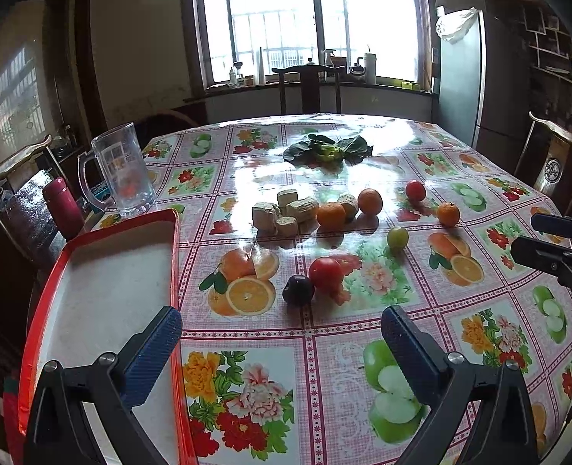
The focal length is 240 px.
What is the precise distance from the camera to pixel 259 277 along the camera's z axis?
233mm

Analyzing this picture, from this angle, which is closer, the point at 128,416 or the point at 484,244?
the point at 128,416

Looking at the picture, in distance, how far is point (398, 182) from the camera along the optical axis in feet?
1.224

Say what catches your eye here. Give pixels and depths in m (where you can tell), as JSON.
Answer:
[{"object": "green fruit", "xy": [398, 237], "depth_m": 0.242}, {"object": "dark plum", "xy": [299, 289], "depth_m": 0.196}, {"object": "small red fruit", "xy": [415, 190], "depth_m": 0.317}, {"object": "glass mug", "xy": [123, 174]}, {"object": "fridge", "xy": [458, 74]}, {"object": "red-rimmed white tray", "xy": [99, 294], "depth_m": 0.215}]

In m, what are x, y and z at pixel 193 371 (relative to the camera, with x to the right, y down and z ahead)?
(-0.074, 0.112, 0.156)

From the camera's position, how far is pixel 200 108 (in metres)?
1.457

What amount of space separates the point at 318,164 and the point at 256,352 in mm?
352

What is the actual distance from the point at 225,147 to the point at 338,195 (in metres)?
0.283

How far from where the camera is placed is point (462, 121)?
1.130 metres

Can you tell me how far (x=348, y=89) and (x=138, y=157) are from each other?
5.002ft

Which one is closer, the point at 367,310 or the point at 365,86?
the point at 367,310

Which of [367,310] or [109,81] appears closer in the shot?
[367,310]

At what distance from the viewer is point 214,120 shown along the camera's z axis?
1.514 m

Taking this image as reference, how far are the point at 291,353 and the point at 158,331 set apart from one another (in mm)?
118

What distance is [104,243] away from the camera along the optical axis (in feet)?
0.897

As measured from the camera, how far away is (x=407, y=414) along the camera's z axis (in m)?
0.117

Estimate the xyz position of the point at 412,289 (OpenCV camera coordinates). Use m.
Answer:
(0.126, 0.056, 0.207)

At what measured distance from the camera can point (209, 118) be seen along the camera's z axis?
4.938ft
